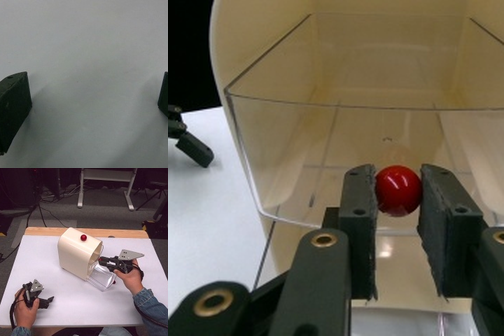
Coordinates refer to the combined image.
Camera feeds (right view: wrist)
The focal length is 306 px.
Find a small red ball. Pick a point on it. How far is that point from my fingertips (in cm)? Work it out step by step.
Where the fingertips would meet: at (394, 185), depth ≈ 11.2 cm
Small red ball: at (397, 189), depth ≈ 9.3 cm
Ahead = object depth − fingertip depth = 9.3 − 11.2 = -1.9 cm
Right of the fingertips ≈ -0.1 cm
Down from the fingertips ≈ 0.0 cm
Total distance = √(ahead² + right² + down²) = √((-1.9)² + (-0.1)² + 0.0²) = 1.9 cm
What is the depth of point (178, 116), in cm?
33.5
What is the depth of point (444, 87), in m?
0.27
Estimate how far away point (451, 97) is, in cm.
26.1
